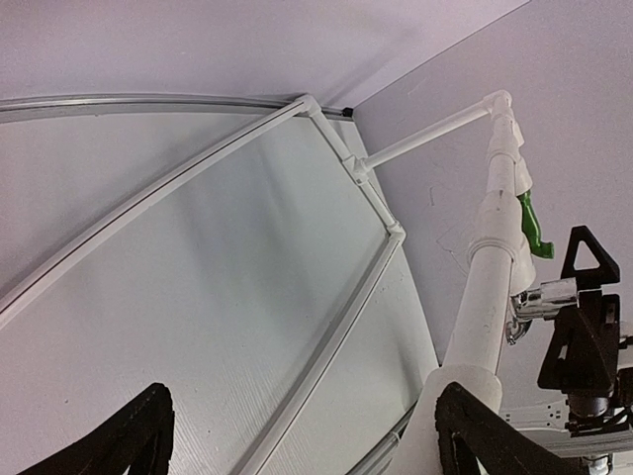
L/R of the green tap located at (541, 249) w.r.t. gripper	Right.
the green tap located at (541, 249) distance along gripper axis	199mm.
